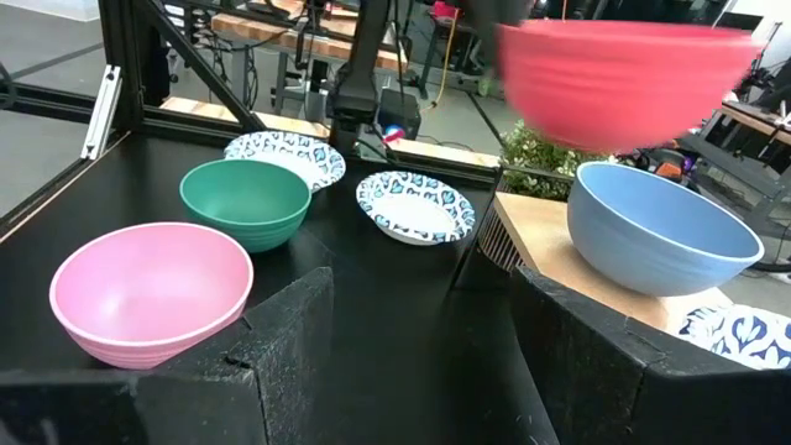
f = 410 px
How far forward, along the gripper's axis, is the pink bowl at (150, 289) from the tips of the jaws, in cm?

26.4 centimetres

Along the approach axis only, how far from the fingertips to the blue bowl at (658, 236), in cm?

17.1 centimetres

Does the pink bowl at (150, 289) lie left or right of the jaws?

left

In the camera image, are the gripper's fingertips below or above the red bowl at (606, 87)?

below

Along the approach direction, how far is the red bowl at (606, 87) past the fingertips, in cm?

12.7 centimetres

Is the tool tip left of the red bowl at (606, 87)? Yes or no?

yes

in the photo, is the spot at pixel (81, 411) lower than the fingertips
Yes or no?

yes

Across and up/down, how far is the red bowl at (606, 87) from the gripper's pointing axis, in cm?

10.2 centimetres to the right and 5.0 centimetres up

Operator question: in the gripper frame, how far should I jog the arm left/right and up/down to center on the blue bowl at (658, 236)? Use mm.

179 millimetres to the right and 52 millimetres down

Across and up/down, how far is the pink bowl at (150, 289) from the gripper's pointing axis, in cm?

25.7 centimetres to the left and 14.8 centimetres down

